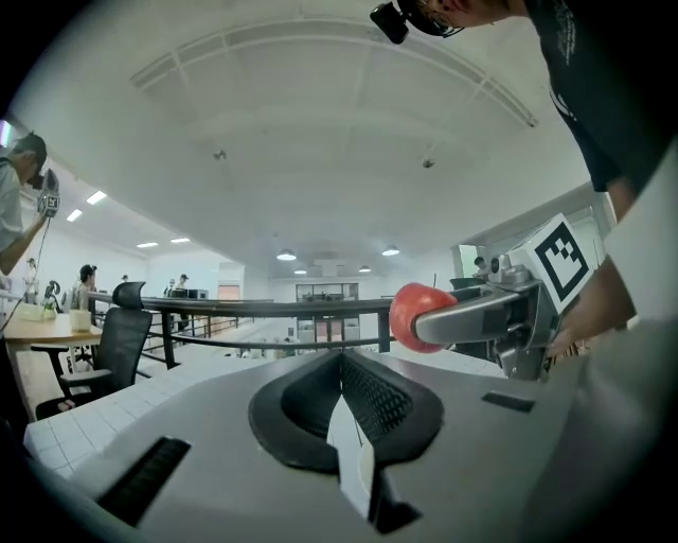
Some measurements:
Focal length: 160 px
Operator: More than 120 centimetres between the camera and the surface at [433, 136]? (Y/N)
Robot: Y
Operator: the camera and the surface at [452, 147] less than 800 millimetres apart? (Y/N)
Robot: N
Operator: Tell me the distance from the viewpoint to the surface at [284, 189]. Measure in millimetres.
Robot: about 3055 millimetres
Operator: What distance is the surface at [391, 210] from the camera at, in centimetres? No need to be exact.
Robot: about 351 centimetres
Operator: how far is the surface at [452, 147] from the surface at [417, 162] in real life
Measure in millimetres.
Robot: about 641 millimetres
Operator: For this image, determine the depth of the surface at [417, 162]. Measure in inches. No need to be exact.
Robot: about 91 inches
